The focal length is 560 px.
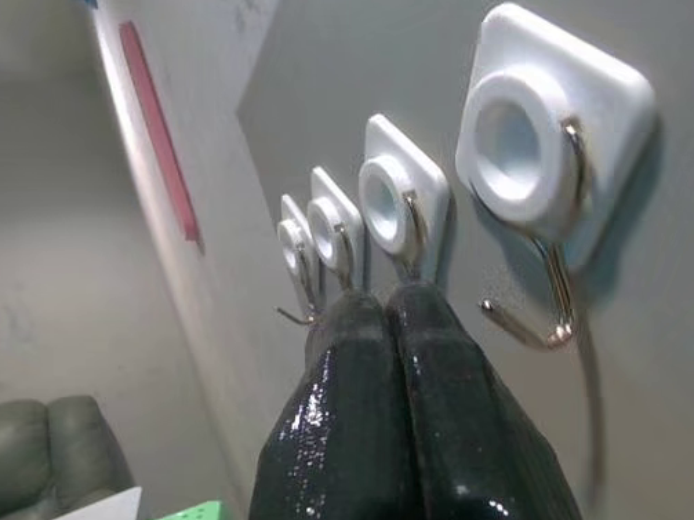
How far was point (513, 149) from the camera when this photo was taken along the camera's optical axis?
0.386ft

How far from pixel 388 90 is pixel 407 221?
4.2 centimetres

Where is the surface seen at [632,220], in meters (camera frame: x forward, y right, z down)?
(0.104, 0.053, -0.007)

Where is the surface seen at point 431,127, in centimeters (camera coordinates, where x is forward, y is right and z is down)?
(15.8, 2.4, -3.7)

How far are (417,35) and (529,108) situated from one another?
5.5 centimetres

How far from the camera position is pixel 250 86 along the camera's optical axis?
12.80 inches

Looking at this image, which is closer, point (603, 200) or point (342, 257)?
point (603, 200)

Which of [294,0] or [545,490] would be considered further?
[294,0]

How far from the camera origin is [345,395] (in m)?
0.064

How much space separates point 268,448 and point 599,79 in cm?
8.2

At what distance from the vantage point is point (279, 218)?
34.7 cm

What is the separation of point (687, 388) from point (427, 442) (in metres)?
0.069

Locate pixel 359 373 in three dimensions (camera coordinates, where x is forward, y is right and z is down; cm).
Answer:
(6.7, 0.2, 1.4)

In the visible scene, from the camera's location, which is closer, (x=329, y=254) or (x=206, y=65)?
(x=329, y=254)

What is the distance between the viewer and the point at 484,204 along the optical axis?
130 mm

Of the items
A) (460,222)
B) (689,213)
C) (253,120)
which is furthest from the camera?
(253,120)

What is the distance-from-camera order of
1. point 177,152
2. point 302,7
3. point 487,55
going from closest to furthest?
point 487,55, point 302,7, point 177,152

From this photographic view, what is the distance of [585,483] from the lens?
0.452 feet

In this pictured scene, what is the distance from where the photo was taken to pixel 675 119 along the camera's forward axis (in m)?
0.091

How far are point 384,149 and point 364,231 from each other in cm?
4.7

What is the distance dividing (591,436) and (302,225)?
0.184 m

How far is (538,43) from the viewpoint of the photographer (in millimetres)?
107

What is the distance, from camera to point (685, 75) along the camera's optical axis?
88mm
